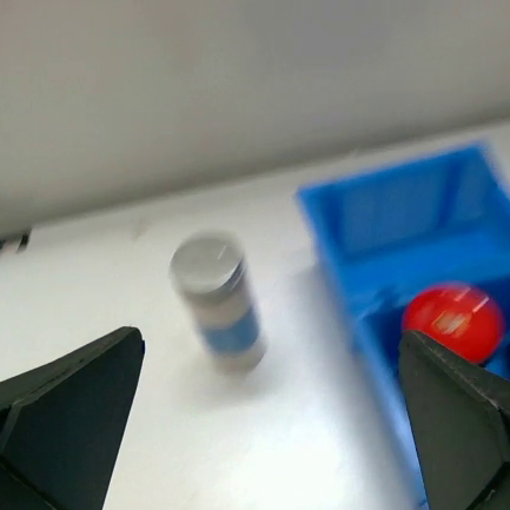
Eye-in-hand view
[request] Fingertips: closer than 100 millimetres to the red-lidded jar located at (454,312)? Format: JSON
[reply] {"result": false}
